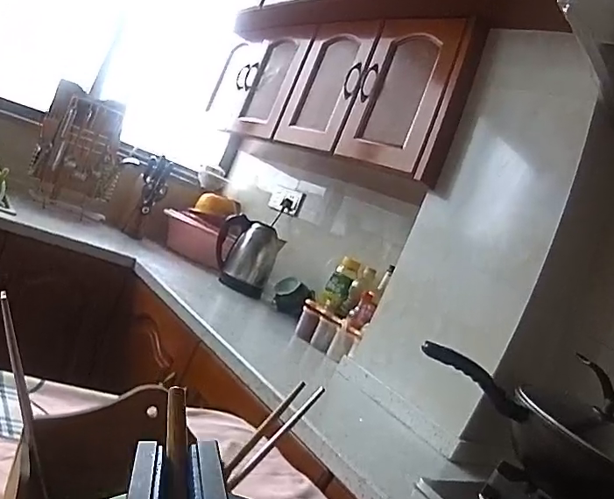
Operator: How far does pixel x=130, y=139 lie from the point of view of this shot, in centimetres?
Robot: 202.1 centimetres, roughly.
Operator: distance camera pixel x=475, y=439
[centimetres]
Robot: Its depth is about 95.4 centimetres.
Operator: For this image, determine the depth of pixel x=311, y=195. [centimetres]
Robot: Maybe 187.9 centimetres.
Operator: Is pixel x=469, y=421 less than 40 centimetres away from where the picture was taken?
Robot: no
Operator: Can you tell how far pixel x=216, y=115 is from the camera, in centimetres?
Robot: Maybe 195.6 centimetres.
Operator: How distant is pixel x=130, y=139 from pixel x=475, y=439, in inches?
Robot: 65.6 inches or so.
